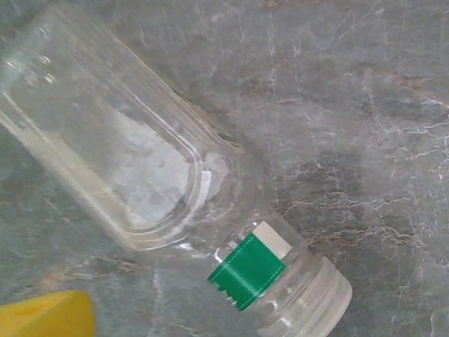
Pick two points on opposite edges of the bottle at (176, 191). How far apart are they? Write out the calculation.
True size ≈ 16.6 cm
Opposite edges: (9, 46), (333, 327)
Size in pixels = sqrt((333 - 9)^2 + (327 - 46)^2) = 429 px
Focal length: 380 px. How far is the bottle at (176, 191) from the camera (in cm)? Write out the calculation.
Depth = focal length * true size / size in pixels = 380 * 16.6 / 429 = 14.7 cm
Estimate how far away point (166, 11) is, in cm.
19.5
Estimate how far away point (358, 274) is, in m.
0.18
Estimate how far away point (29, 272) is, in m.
0.20
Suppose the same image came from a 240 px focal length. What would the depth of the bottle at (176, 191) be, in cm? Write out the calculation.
Depth = focal length * true size / size in pixels = 240 * 16.6 / 429 = 9.3 cm
